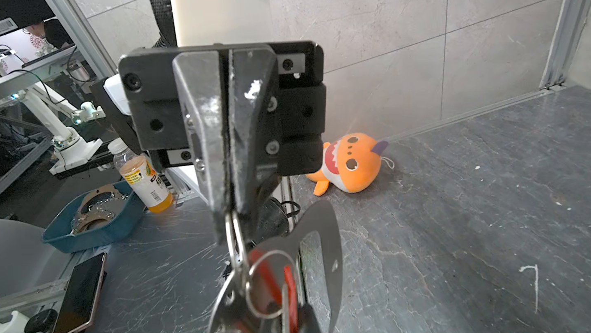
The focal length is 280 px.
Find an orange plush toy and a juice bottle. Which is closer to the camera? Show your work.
Orange plush toy: pixel (352, 156), depth: about 54.5 cm
Juice bottle: pixel (133, 165), depth: about 65.9 cm
Depths: 54.5 < 65.9
Answer: orange plush toy
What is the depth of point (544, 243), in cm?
41.3
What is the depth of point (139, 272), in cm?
59.0
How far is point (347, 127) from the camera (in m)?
0.750
